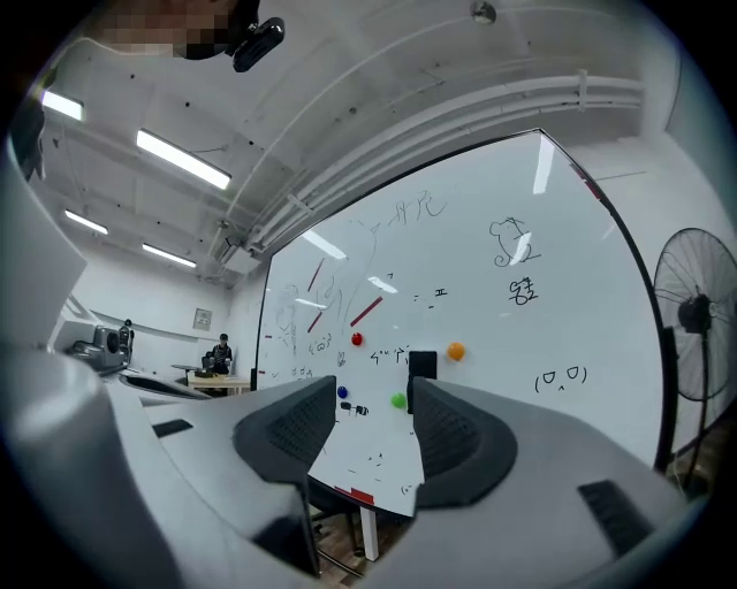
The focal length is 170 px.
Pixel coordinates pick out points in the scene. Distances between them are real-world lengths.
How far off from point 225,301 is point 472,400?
6.413 m

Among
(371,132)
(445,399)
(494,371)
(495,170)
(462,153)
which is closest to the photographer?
(445,399)

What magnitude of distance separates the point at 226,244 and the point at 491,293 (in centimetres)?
386.3

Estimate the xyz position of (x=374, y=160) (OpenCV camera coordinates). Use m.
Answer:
(0.039, -1.193, 1.343)

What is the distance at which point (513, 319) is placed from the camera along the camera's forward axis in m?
0.242

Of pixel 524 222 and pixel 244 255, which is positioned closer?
pixel 524 222

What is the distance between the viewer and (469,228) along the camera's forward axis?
0.327 meters

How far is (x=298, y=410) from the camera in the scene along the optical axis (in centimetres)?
6.3

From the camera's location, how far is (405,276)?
381 millimetres

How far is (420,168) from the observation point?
1.473 ft

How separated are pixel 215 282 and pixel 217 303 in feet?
2.097

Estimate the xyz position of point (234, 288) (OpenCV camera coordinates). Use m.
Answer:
(-4.409, -0.143, 4.787)

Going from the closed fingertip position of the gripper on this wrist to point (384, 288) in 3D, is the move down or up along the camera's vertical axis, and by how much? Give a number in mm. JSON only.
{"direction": "up", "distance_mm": 63}

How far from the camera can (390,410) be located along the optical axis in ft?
1.017

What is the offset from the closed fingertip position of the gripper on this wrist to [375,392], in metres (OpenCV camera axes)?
(0.019, 0.161, 0.232)

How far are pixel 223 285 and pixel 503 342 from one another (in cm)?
652.9

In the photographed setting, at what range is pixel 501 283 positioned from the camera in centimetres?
26.8

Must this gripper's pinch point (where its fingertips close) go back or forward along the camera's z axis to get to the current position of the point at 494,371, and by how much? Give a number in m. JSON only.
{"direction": "forward", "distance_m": 0.130}

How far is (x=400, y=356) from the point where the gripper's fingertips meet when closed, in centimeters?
25.2

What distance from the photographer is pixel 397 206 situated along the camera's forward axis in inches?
17.88

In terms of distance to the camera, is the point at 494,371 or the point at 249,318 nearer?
the point at 494,371

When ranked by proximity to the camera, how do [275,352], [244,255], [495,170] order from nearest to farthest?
[495,170] → [275,352] → [244,255]

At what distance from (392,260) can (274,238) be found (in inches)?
103.07

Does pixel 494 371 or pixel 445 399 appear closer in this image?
pixel 445 399

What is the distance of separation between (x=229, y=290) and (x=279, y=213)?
449.0cm

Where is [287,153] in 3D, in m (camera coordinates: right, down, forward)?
(-1.075, -1.802, 1.762)

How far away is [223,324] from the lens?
14.309 feet
